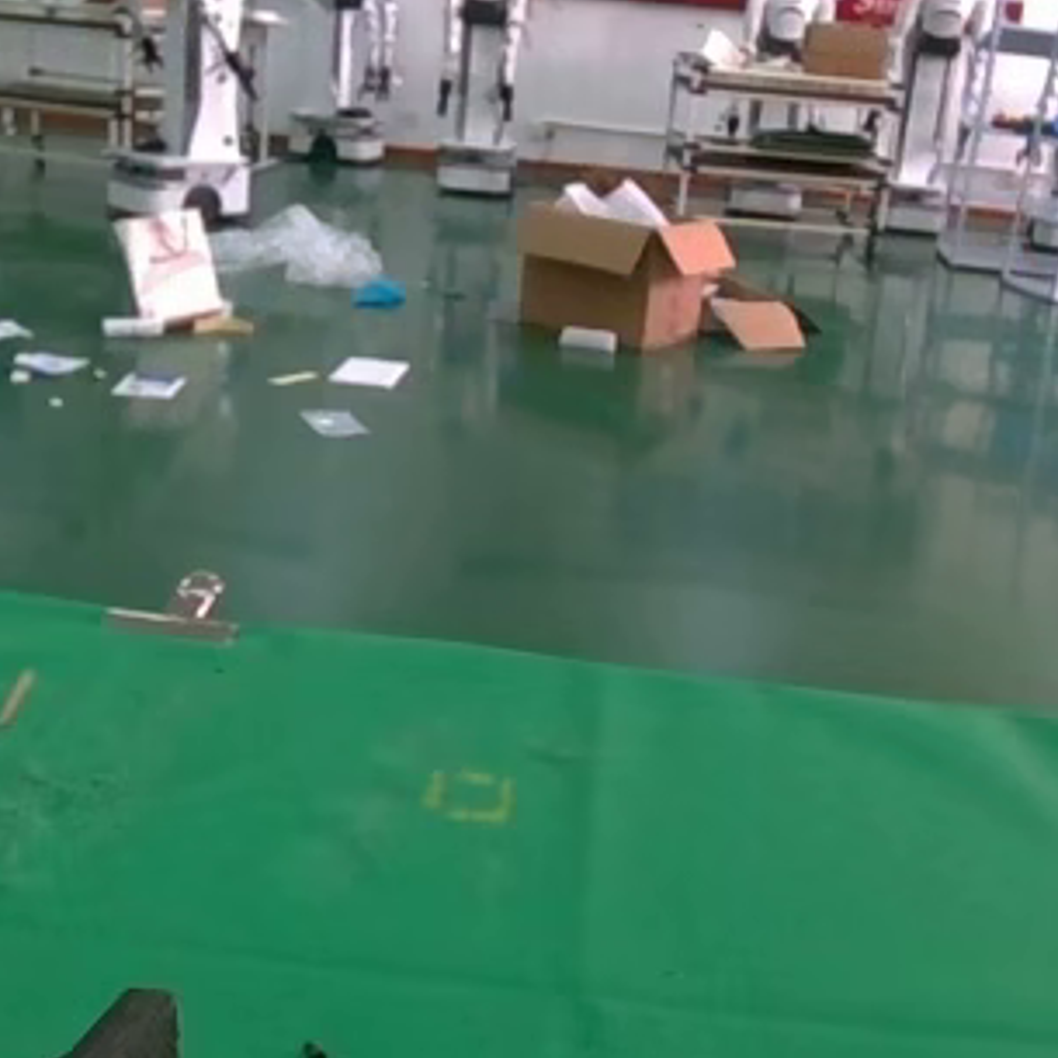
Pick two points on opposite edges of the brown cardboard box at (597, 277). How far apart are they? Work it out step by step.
Physical span ≈ 58.9 cm
Edges: (520, 269), (703, 289)
Span in pixels = √((703 - 520)² + (289 - 269)²) = 184 px
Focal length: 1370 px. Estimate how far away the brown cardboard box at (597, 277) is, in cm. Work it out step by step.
Distance = focal length · physical span / span in pixels = 1370 · 58.9 / 184 = 438.5 cm
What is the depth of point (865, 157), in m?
5.93
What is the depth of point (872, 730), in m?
0.73
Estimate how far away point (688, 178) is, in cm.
611.9
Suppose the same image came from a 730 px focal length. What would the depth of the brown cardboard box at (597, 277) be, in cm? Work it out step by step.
Distance = focal length · physical span / span in pixels = 730 · 58.9 / 184 = 233.7 cm
